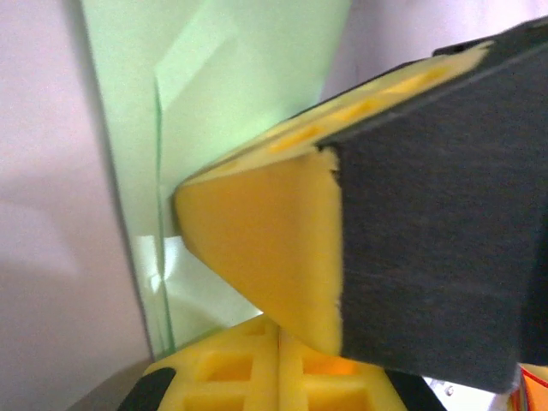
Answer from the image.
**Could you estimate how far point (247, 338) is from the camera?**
It's about 75 millimeters away.

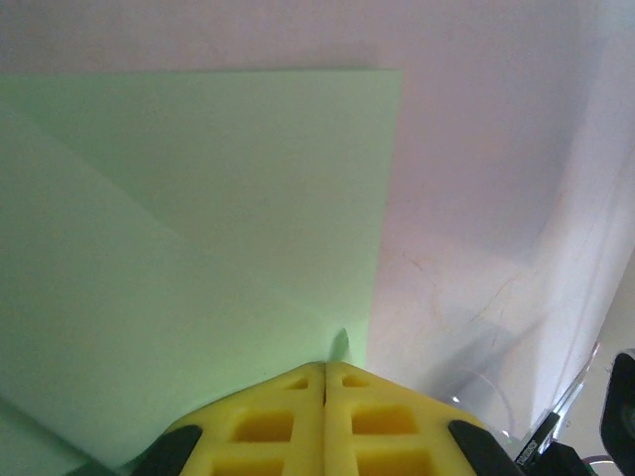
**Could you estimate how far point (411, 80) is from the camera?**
It's about 81 millimeters away.

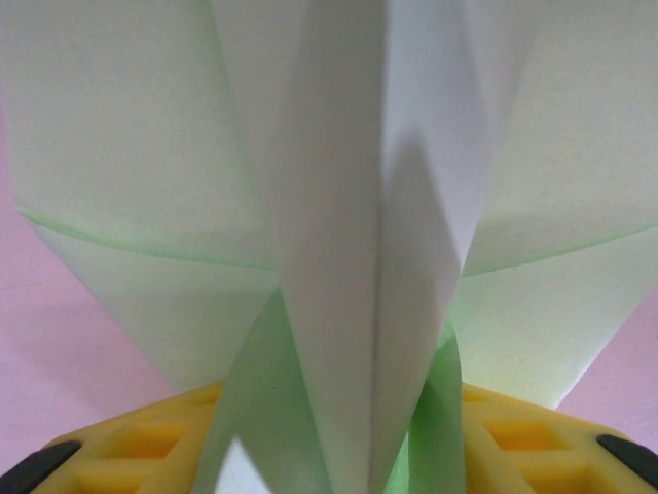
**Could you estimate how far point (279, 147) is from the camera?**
It's about 77 millimeters away.

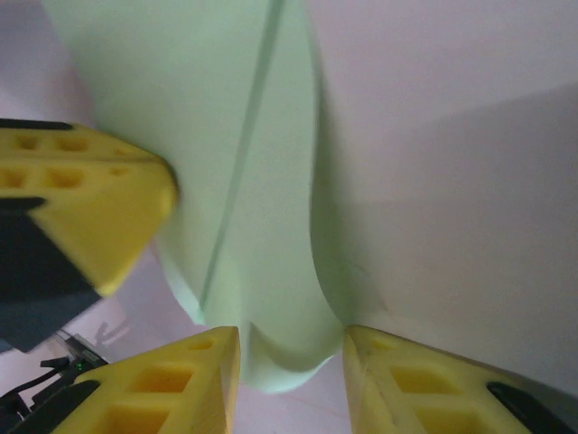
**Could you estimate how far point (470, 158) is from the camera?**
It's about 55 millimeters away.

